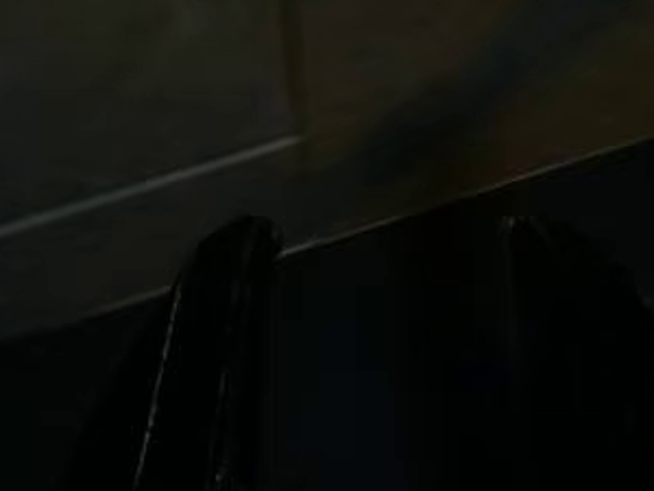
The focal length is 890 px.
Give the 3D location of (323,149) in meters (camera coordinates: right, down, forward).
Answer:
(-0.002, -0.061, 0.558)

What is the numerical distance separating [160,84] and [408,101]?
15.9 cm

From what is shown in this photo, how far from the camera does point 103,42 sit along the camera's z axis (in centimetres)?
38.0

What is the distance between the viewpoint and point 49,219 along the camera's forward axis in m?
0.548

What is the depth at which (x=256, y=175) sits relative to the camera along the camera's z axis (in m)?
0.572

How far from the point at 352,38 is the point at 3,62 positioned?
0.531ft

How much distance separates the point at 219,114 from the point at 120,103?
0.195 ft

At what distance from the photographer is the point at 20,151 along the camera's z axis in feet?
1.501

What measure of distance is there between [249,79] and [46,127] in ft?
0.341

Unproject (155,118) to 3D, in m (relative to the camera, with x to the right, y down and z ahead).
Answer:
(-0.089, -0.067, 0.463)

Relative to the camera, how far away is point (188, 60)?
1.356 ft

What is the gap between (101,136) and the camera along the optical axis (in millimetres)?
465

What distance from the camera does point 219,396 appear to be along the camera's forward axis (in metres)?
0.081

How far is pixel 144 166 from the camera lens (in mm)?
514

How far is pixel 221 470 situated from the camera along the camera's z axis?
0.076 m

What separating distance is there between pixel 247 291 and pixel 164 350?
0.038 feet

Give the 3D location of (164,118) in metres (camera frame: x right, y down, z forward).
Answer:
(-0.085, -0.067, 0.465)

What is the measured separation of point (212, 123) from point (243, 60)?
67 millimetres
